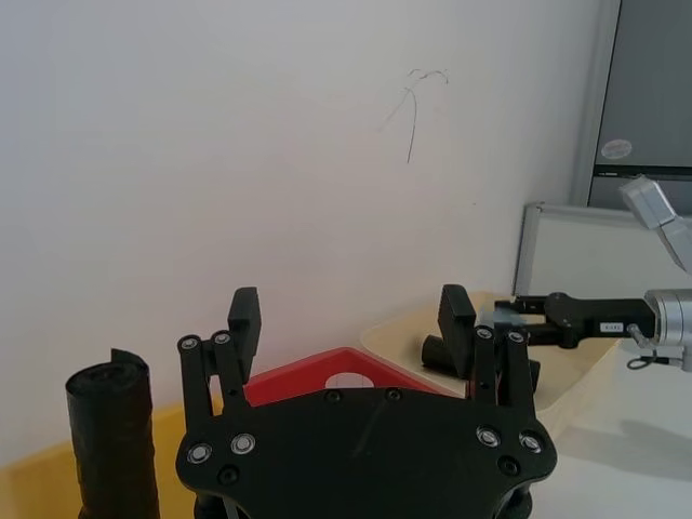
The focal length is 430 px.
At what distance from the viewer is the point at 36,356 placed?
1.148ft

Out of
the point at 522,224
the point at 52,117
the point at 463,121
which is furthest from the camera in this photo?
the point at 522,224

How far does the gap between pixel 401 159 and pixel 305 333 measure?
310 millimetres

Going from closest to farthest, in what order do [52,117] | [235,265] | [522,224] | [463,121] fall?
[52,117]
[235,265]
[463,121]
[522,224]

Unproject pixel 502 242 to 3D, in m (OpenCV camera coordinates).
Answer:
(0.357, -0.042, 0.964)

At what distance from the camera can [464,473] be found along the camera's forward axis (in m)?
0.105

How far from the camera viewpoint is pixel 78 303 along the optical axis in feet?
1.209

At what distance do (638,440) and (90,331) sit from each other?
69.5 centimetres

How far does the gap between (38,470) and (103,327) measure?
126 mm

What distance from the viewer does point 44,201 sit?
13.37 inches

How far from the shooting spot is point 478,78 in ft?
2.548

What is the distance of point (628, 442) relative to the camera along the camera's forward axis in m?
0.579

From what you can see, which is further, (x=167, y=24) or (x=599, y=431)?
(x=599, y=431)

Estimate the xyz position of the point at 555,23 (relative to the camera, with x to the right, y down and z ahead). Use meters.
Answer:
(0.466, -0.528, 0.935)

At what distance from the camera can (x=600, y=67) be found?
1.119 metres

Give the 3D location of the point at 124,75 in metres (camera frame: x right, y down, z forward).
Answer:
(-0.193, -0.163, 0.370)

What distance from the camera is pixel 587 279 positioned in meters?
0.902

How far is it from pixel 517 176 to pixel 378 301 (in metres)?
0.491

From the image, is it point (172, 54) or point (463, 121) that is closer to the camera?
point (172, 54)

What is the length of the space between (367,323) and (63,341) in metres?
0.427

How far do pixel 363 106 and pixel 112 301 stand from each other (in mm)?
403

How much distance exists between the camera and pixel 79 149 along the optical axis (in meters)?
0.356
